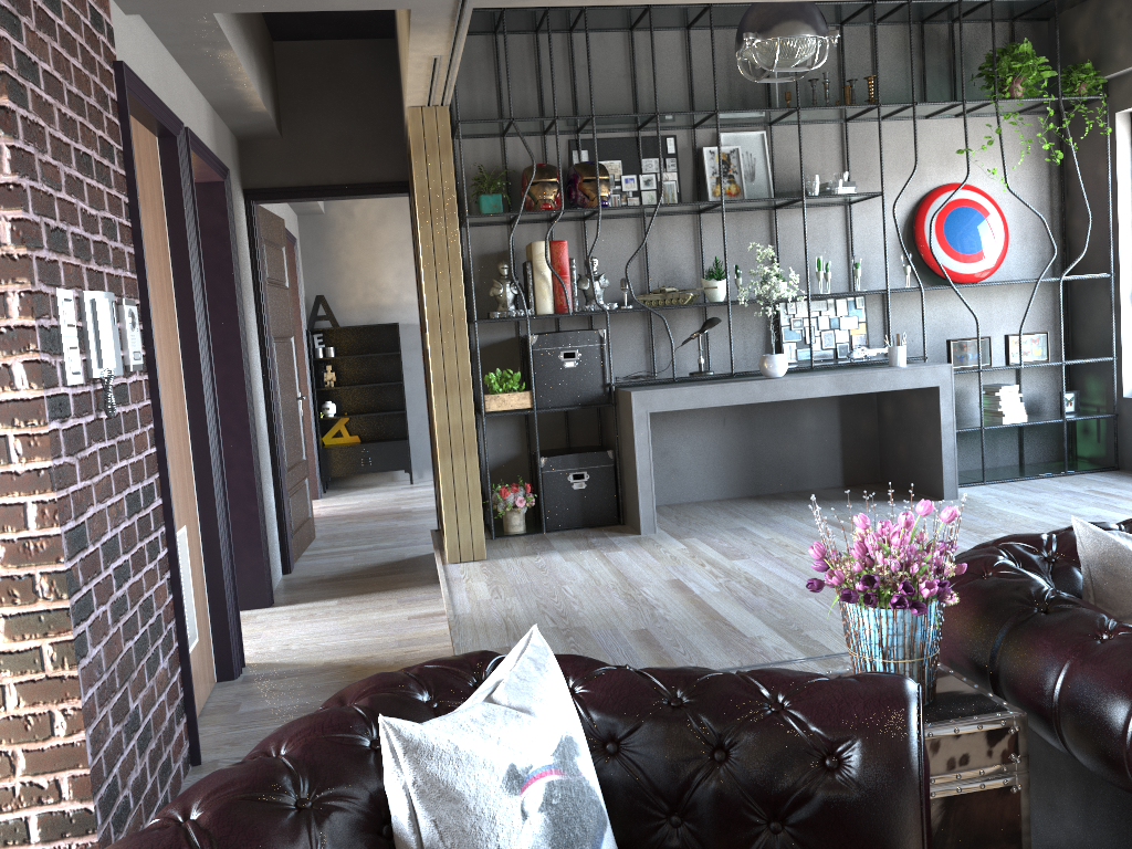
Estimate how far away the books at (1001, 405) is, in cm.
696.1
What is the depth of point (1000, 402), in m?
6.95
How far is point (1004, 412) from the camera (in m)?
6.95
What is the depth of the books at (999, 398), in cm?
696.3
